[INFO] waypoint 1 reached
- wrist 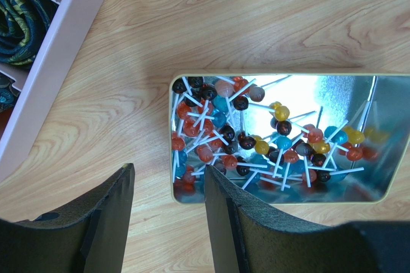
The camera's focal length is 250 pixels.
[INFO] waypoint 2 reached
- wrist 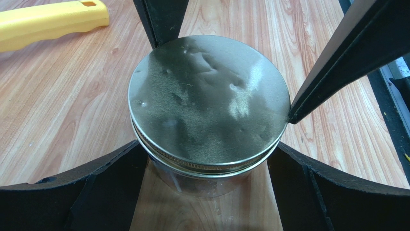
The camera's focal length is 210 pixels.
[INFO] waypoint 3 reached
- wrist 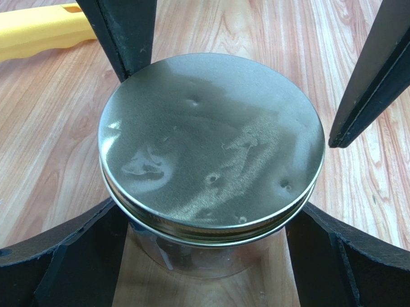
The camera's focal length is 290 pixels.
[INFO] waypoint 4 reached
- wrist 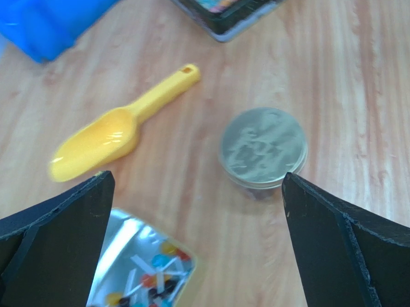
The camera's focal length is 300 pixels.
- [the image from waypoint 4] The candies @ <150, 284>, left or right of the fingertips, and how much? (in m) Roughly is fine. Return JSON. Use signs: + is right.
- {"right_m": -0.05}
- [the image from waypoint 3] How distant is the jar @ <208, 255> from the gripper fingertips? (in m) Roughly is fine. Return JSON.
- {"answer_m": 0.04}
